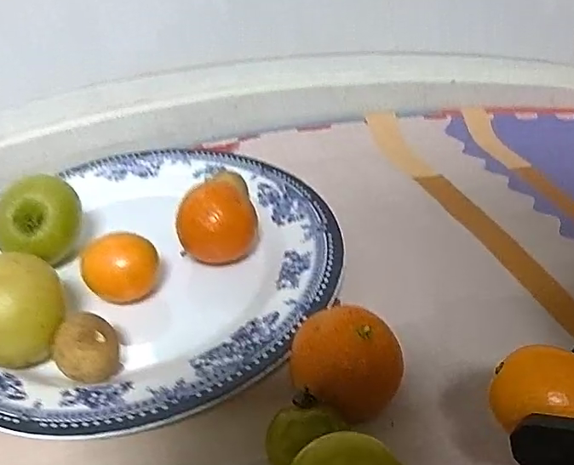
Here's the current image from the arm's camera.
Along the camera's viewing axis, the spot at (307, 439) is 15.6 centimetres out.
The range from the camera to the spot at (134, 63) is 33.1 centimetres.
The 3D distance between the spot at (307, 439) and the spot at (530, 291) comes to 15.8 centimetres.
The 3D distance between the spot at (154, 252) and the spot at (416, 149) comes to 22.1 centimetres.
In the real scene, the spot at (134, 63) and the spot at (265, 309) are separated by 20.6 centimetres, point to point.
